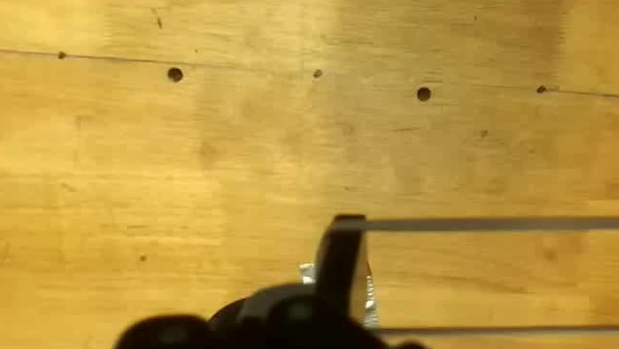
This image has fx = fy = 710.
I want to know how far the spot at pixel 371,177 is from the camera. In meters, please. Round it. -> I'd say 0.48 meters.
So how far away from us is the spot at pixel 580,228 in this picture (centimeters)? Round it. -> Somewhere near 48 centimeters.
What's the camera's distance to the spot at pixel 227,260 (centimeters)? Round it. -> That's 51 centimeters.
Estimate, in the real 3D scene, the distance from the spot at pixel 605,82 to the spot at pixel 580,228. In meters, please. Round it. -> I get 0.11 meters.
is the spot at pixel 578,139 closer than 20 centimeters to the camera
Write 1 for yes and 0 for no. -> 0
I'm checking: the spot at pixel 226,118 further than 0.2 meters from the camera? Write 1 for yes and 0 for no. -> 1
